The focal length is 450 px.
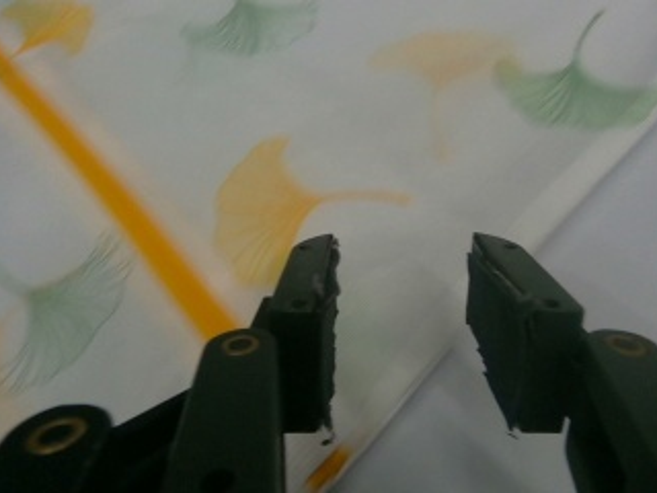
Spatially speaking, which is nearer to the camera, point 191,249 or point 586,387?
point 586,387

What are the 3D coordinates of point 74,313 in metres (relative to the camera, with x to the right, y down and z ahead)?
(-0.083, 0.022, 0.153)

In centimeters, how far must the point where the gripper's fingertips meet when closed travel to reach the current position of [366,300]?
3.0

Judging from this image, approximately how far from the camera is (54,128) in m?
0.186

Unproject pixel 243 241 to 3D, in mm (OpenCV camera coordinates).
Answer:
(-28, -2, 154)

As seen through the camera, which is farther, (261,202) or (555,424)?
(261,202)

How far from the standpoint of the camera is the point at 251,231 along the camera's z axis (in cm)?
15.5

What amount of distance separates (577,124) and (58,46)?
21.9 cm

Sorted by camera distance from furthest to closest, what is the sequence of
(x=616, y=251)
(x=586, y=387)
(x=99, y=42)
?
(x=99, y=42) > (x=616, y=251) > (x=586, y=387)

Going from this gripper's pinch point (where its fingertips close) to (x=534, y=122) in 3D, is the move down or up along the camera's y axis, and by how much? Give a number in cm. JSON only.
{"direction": "up", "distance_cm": 5.1}

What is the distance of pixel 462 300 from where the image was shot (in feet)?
0.439

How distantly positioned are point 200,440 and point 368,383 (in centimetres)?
8.1

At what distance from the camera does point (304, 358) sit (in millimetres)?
77

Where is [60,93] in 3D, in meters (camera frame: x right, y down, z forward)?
(-0.111, -0.064, 0.194)

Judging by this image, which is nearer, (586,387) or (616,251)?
(586,387)

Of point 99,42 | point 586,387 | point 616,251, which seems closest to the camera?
point 586,387

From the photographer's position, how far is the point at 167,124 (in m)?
0.180

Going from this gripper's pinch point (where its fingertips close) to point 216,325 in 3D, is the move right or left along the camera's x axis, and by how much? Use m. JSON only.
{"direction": "left", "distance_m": 0.053}

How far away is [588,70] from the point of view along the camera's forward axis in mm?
161

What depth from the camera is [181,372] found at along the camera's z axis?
0.139 metres

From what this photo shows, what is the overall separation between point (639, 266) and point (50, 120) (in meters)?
0.222

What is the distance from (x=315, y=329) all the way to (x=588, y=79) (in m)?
0.151

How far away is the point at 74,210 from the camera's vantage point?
0.170 metres

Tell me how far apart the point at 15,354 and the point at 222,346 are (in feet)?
0.379

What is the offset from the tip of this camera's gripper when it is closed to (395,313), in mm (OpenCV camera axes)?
(3, 14, 25)

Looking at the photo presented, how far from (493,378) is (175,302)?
104 mm

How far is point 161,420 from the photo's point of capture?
7.0cm
